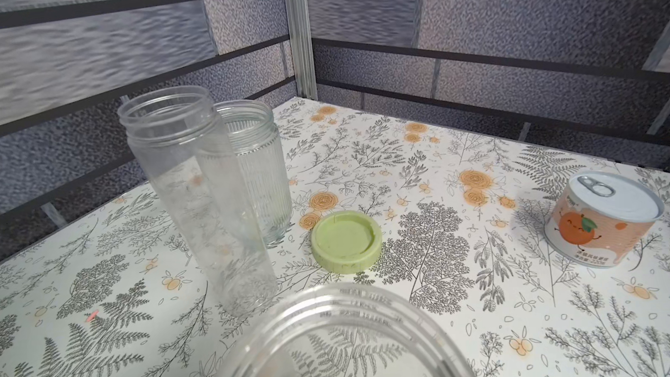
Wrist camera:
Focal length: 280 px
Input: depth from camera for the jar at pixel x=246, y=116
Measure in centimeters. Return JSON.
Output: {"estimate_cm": 28.2}
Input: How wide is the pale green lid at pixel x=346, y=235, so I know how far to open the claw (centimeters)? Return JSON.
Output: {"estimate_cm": 7.6}
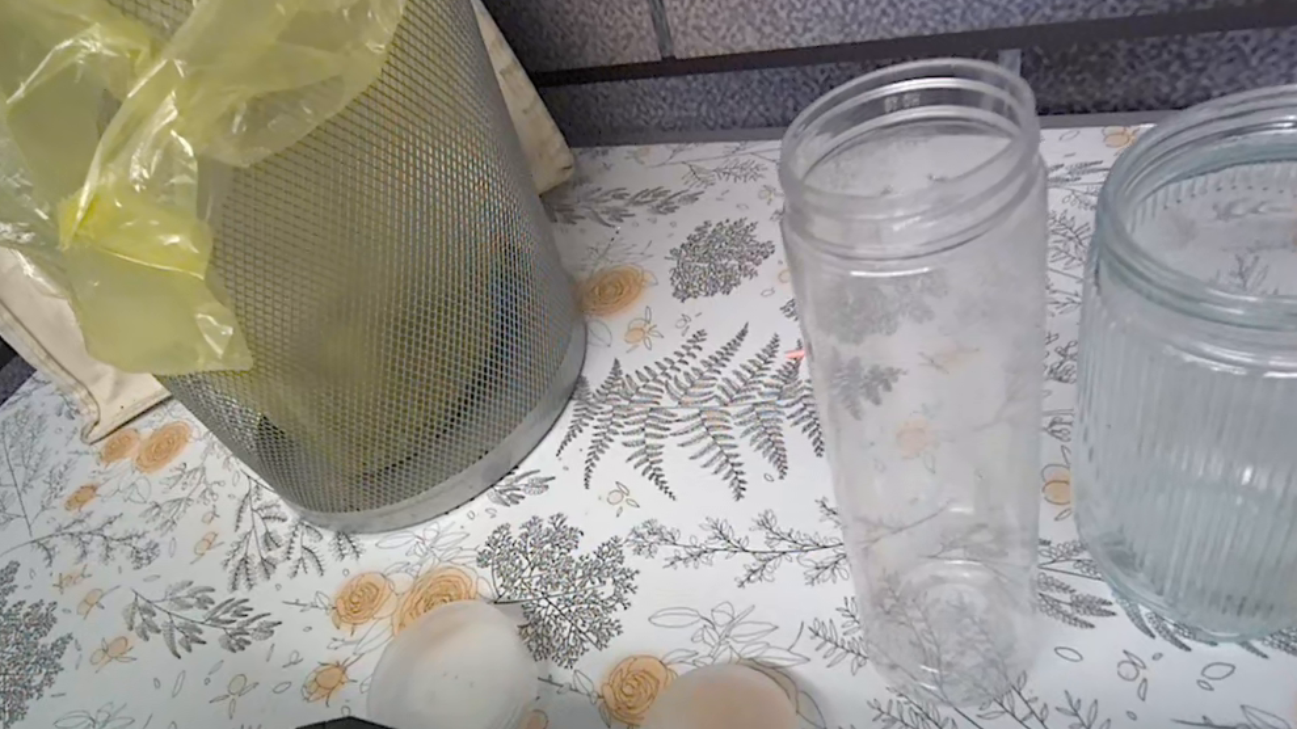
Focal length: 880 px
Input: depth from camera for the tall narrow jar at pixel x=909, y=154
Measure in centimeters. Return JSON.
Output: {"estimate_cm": 19.8}
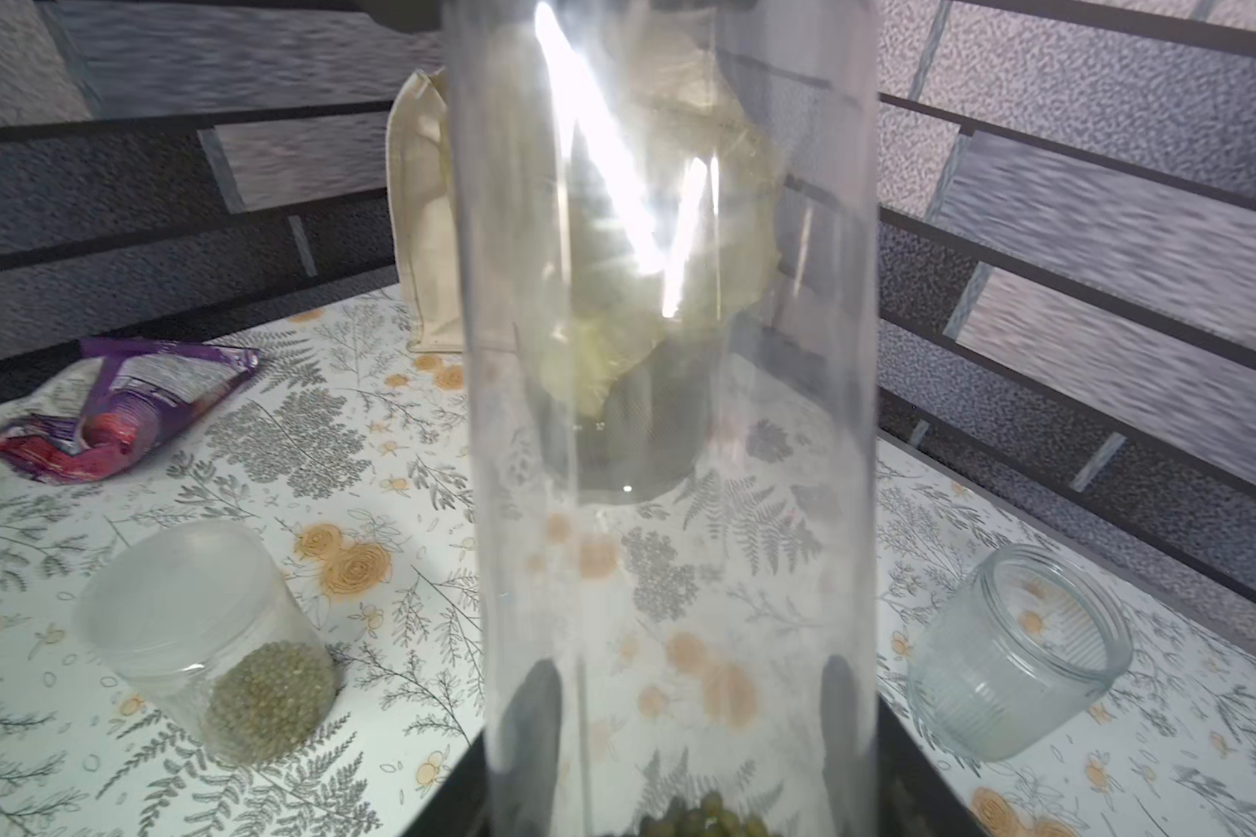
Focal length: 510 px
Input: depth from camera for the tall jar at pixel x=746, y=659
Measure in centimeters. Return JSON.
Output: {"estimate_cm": 6.2}
